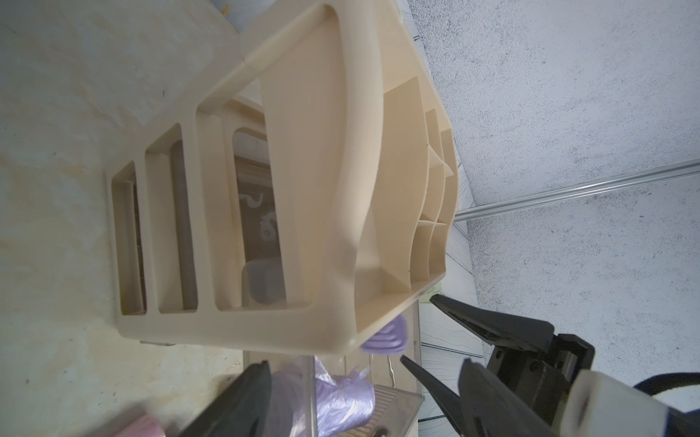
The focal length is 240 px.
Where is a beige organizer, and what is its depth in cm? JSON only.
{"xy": [353, 125], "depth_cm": 9.5}
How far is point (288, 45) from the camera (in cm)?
11.4
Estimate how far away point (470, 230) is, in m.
0.912
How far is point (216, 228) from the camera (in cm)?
15.1
